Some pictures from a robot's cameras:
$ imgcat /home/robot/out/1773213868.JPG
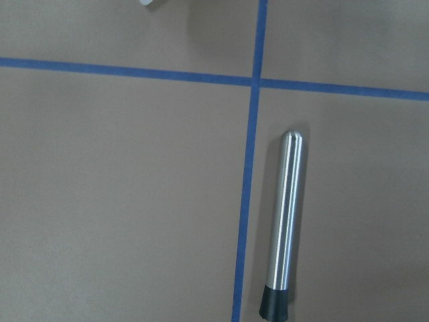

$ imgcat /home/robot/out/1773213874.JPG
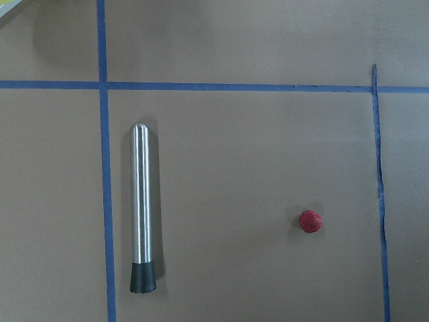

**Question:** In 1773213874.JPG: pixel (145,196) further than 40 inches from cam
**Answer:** no

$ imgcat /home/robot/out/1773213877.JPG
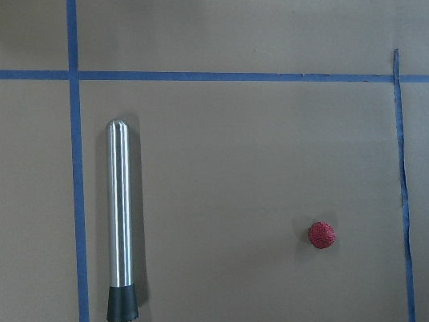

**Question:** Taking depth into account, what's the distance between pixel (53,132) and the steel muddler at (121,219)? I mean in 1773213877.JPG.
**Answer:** about 5 inches

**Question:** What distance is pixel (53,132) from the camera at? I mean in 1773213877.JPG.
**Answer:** about 16 inches

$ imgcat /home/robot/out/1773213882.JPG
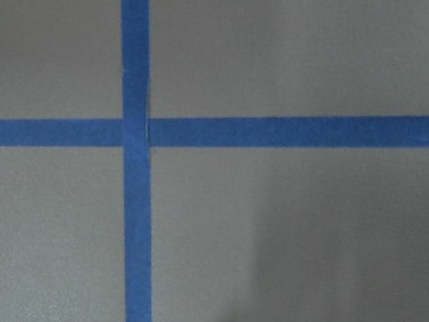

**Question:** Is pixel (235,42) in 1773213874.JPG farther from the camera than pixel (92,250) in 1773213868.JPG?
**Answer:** yes

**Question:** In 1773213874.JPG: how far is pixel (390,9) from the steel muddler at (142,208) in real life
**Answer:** about 19 inches

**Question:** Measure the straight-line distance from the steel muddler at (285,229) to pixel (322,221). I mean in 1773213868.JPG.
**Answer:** about 2 inches

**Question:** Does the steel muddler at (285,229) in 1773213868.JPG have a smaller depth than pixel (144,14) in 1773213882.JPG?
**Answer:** no

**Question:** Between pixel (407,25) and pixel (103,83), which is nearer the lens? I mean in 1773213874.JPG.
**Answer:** pixel (103,83)

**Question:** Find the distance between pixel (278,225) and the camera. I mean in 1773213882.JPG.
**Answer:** about 6 inches

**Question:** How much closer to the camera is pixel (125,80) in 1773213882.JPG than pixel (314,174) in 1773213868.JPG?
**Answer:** 8 inches

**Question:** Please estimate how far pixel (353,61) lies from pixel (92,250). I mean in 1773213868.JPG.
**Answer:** about 14 inches

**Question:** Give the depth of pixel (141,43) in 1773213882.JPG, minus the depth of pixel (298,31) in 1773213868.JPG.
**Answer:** -7 inches

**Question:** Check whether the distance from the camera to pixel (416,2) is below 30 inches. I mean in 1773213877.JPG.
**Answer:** yes

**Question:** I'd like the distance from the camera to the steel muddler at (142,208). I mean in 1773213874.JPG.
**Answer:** about 15 inches

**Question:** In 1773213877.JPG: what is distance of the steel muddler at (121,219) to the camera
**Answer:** about 15 inches

